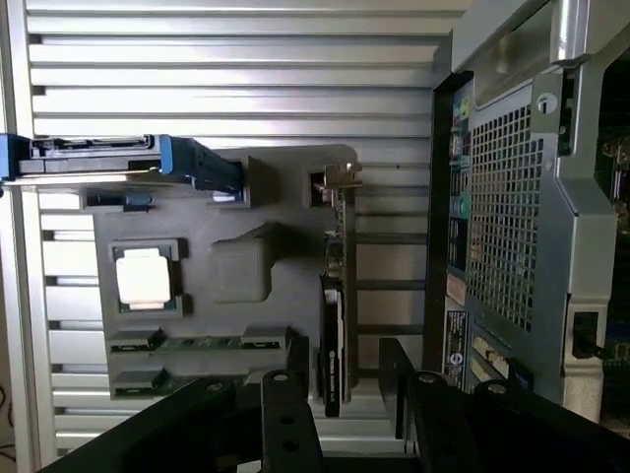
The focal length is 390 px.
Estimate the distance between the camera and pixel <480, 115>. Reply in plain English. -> Its depth is about 24.3 cm.
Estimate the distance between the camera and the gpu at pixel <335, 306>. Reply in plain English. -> Its depth is about 24.9 cm.
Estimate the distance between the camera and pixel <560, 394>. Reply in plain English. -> Its depth is about 16.1 cm.
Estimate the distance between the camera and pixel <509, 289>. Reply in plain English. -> Its depth is about 20.6 cm.
